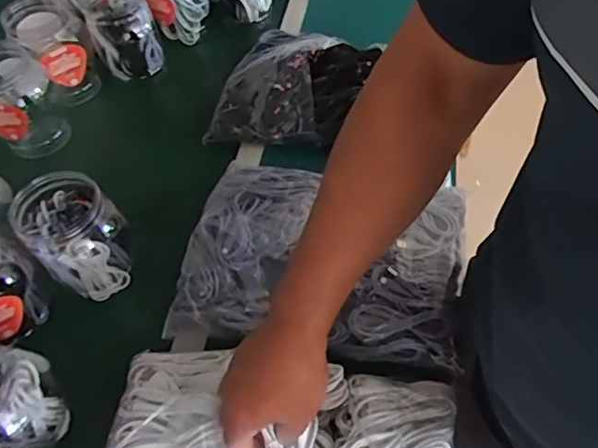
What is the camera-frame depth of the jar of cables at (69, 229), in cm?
65.1
